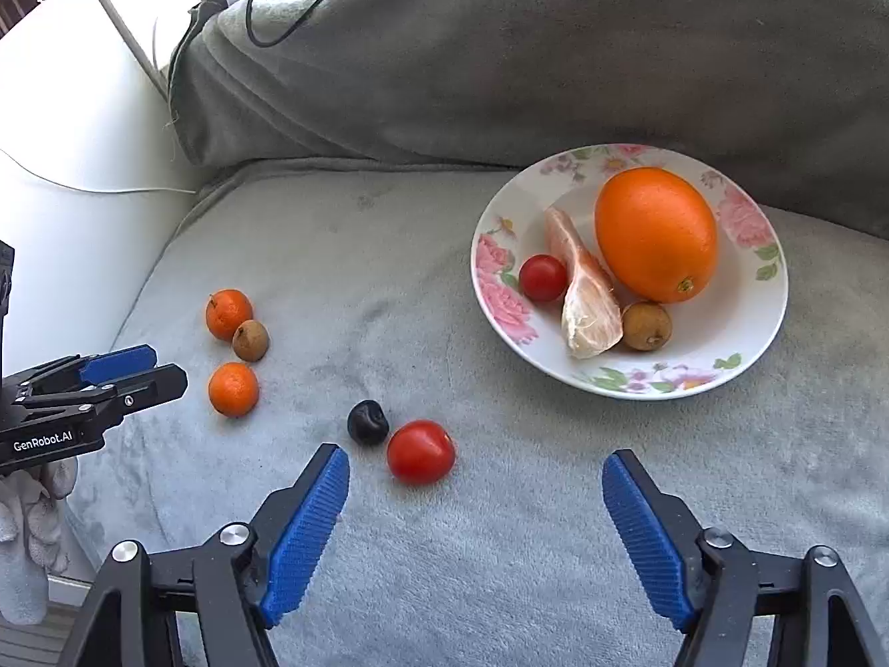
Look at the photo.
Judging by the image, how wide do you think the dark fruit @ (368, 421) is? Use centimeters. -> Around 2.2cm
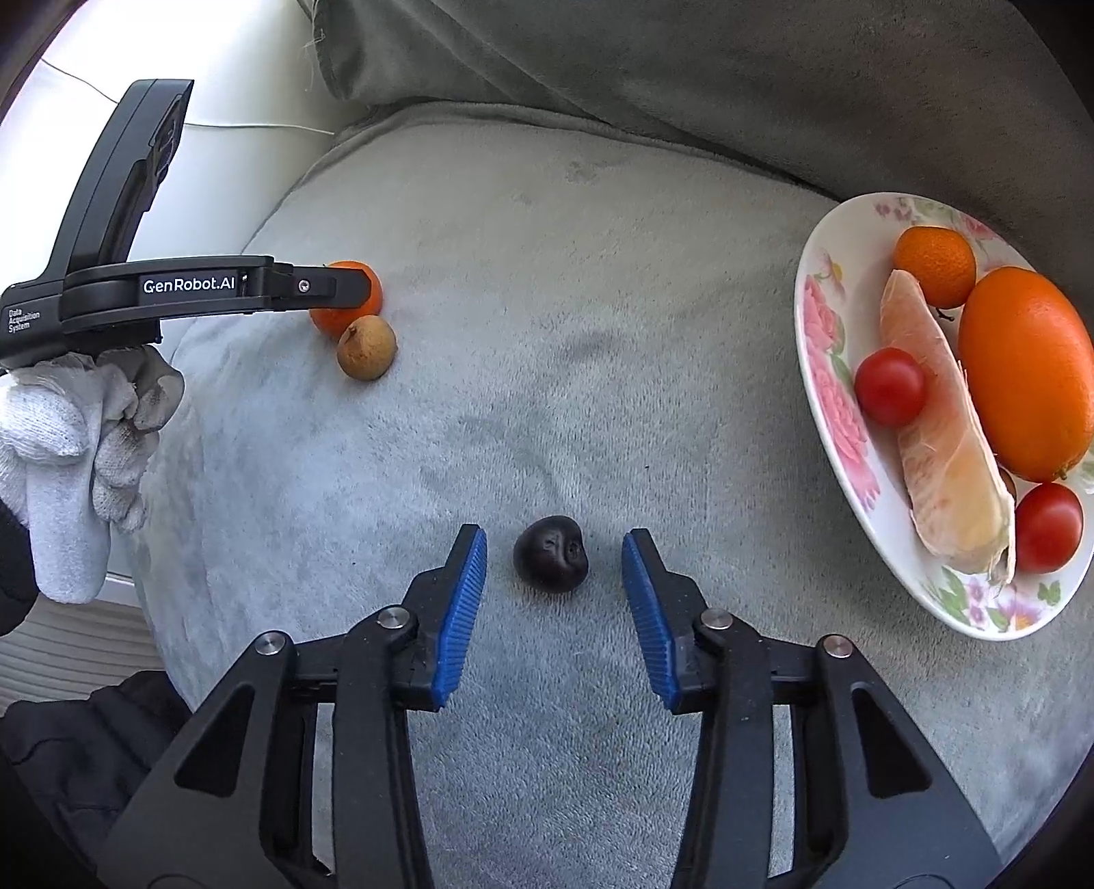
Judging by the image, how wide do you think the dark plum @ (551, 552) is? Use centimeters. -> Around 2.2cm
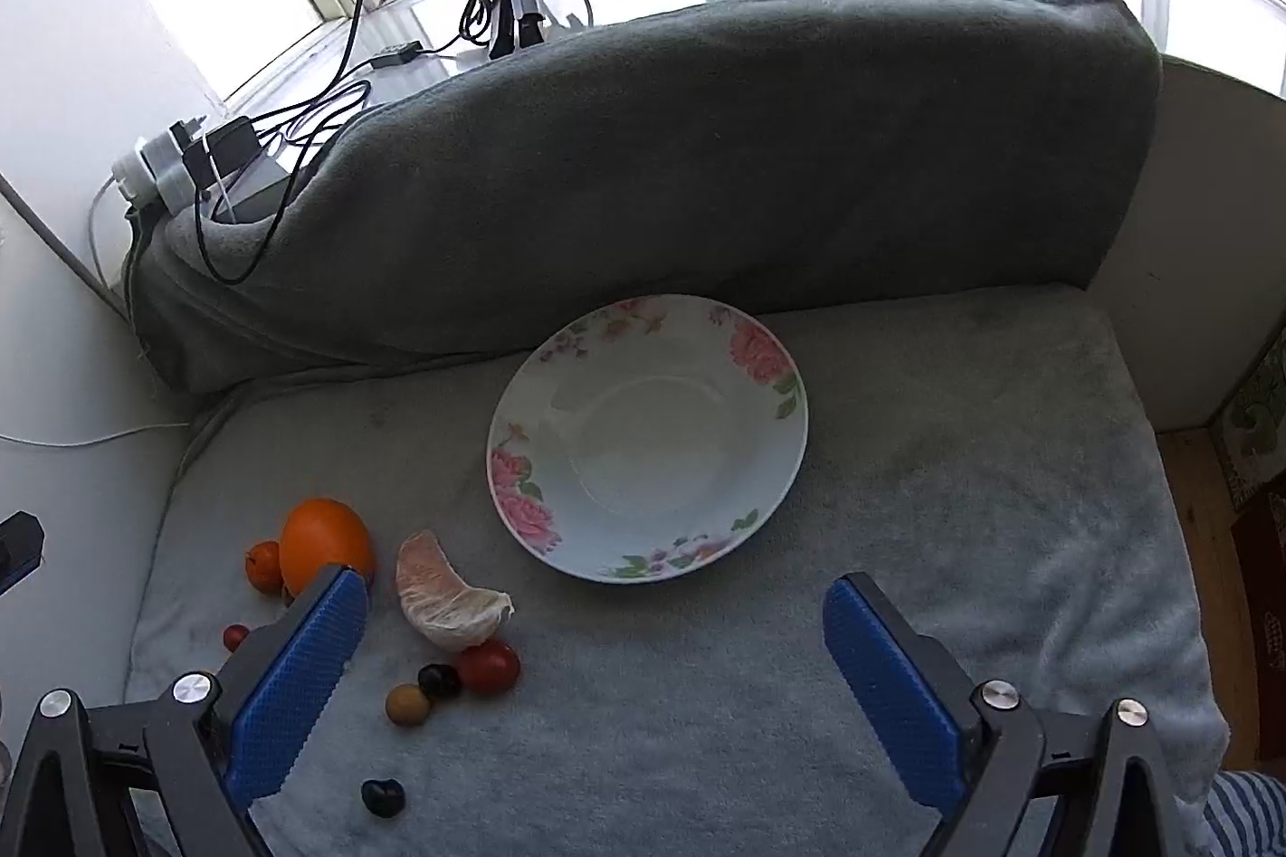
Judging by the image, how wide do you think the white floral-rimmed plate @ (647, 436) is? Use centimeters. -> Around 17.8cm
